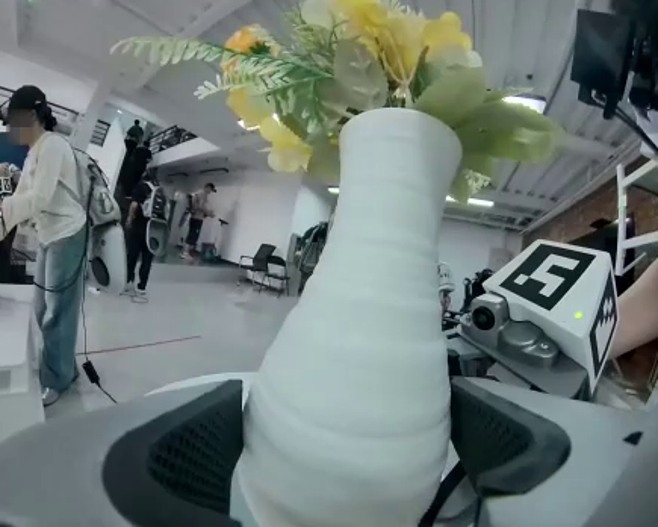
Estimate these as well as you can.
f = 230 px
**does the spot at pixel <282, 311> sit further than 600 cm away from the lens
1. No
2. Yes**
1

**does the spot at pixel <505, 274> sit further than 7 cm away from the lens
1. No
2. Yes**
2

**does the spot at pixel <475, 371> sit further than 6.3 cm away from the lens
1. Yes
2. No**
1

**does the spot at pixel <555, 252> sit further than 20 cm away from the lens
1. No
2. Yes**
1

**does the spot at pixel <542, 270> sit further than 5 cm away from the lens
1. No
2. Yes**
2

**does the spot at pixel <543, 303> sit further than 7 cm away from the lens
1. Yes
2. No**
1

